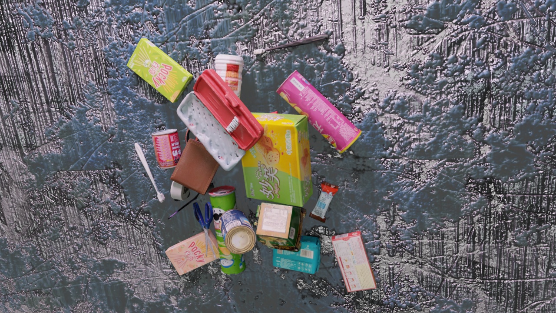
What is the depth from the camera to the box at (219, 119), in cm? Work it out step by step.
Edge pixels: (194, 83), (250, 148)
True size across the line of sight ≈ 19.7 cm
Apparent size = √((250 - 194)² + (148 - 83)²) = 86 px
Focal length ≈ 400 px
Distance from the camera = focal length × true size / apparent size = 400 × 19.7 / 86 = 91.6 cm
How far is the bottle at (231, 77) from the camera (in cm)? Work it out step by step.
Edge pixels: (238, 55), (238, 97)
True size across the line of sight ≈ 10.0 cm
Apparent size = 97 - 55 = 42 px
Distance from the camera = focal length × true size / apparent size = 400 × 10.0 / 42 = 95.2 cm
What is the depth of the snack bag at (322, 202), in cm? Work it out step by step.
Edge pixels: (330, 184), (316, 219)
True size across the line of sight ≈ 9.7 cm
Apparent size = √((330 - 316)² + (219 - 184)²) = 38 px
Distance from the camera = focal length × true size / apparent size = 400 × 9.7 / 38 = 102.1 cm
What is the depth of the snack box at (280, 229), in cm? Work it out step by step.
Edge pixels: (256, 216), (302, 223)
True size across the line of sight ≈ 11.6 cm
Apparent size = √((302 - 256)² + (223 - 216)²) = 47 px
Distance from the camera = focal length × true size / apparent size = 400 × 11.6 / 47 = 98.7 cm
